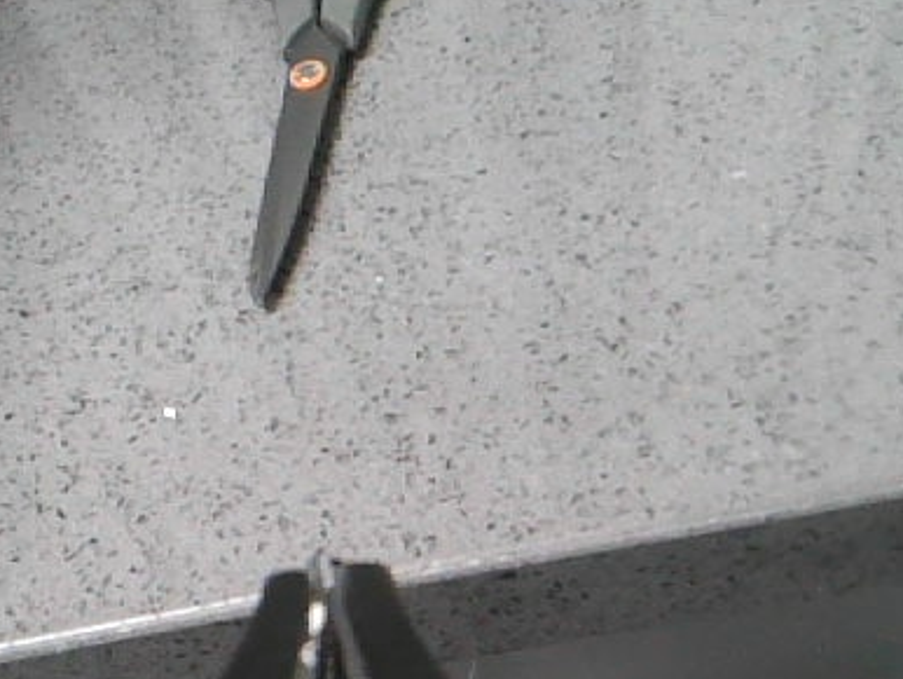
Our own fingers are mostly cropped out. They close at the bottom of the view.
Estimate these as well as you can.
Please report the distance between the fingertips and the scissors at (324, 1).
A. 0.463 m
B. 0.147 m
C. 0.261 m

C

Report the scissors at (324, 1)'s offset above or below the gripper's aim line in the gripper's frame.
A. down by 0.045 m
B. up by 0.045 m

B

